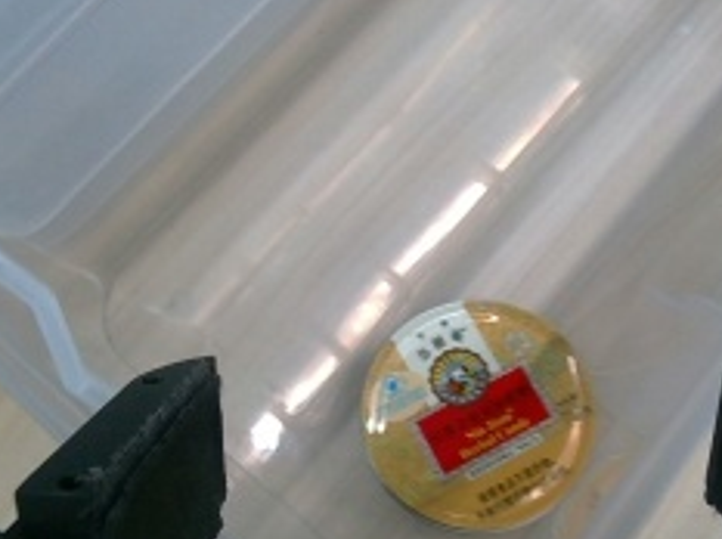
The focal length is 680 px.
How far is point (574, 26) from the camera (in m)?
0.266
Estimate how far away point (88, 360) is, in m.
0.242
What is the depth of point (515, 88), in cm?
26.0
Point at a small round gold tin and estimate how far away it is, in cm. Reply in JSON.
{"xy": [475, 413], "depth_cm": 19.9}
